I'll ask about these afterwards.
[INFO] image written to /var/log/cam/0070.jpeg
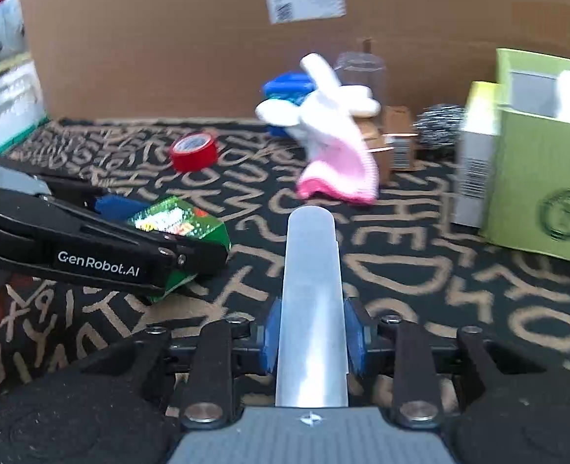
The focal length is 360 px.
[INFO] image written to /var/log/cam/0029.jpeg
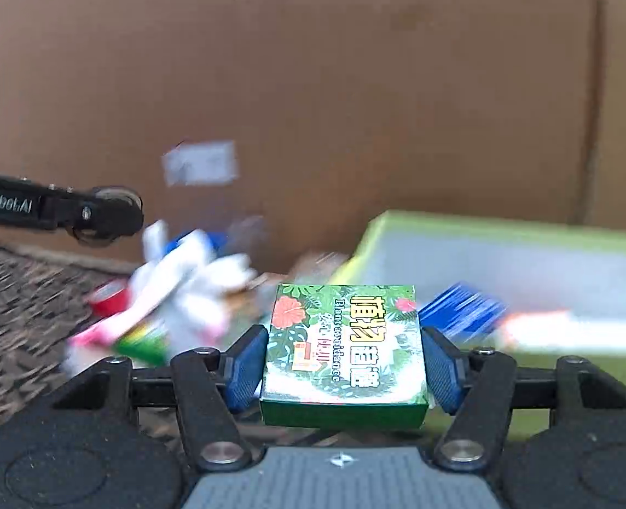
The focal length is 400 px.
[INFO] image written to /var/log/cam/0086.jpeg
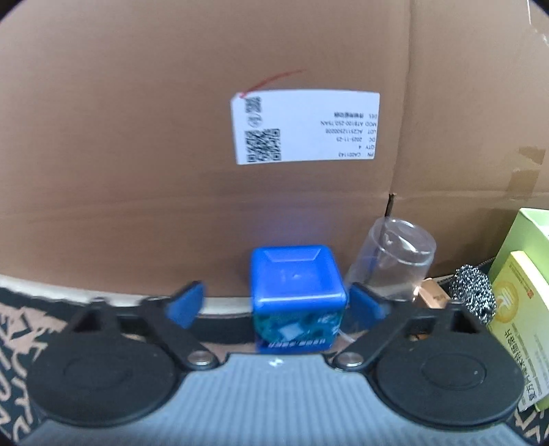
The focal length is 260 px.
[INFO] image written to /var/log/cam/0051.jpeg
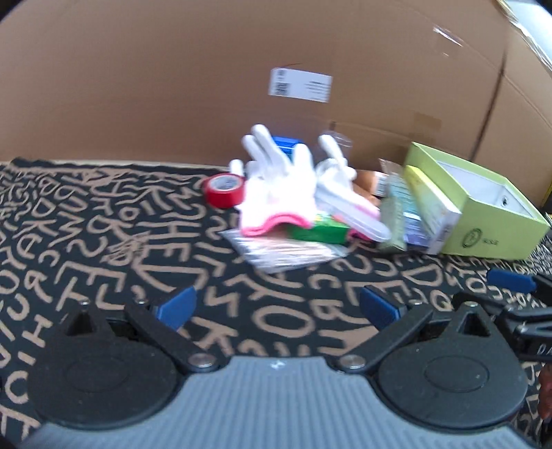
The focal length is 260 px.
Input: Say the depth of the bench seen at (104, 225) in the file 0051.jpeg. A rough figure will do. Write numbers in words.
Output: Twenty-one centimetres
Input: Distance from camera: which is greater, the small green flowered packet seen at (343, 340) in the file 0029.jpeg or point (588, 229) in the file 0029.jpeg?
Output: Point (588, 229) in the file 0029.jpeg
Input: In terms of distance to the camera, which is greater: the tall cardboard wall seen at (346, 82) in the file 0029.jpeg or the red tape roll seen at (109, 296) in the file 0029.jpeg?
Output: The red tape roll
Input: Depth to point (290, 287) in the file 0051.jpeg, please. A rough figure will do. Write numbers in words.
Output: Twenty centimetres
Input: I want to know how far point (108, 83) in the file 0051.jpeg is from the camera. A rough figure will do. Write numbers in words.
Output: Twenty-six centimetres
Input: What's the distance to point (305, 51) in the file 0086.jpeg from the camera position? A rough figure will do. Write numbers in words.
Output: Eleven centimetres
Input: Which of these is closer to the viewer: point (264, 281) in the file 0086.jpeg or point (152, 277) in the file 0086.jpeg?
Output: Point (264, 281) in the file 0086.jpeg
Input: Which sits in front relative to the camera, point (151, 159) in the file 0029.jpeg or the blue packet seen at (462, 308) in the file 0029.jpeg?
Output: The blue packet seen at (462, 308) in the file 0029.jpeg
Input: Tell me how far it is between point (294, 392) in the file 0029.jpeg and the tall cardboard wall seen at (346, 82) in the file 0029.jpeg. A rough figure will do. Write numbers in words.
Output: Thirty-one centimetres
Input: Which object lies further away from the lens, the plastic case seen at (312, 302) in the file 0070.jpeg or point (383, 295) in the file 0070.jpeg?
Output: Point (383, 295) in the file 0070.jpeg
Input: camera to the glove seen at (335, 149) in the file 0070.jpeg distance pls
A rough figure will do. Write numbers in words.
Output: Twenty-six centimetres
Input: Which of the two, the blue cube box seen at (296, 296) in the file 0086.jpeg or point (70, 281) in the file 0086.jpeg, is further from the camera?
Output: Point (70, 281) in the file 0086.jpeg
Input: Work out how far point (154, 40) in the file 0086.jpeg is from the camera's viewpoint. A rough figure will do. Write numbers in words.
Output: Ten centimetres
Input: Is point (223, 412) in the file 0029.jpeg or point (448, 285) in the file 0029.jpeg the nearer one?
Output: Point (223, 412) in the file 0029.jpeg
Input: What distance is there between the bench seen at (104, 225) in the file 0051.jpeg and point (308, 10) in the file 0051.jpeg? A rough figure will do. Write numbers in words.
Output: Thirty-five centimetres
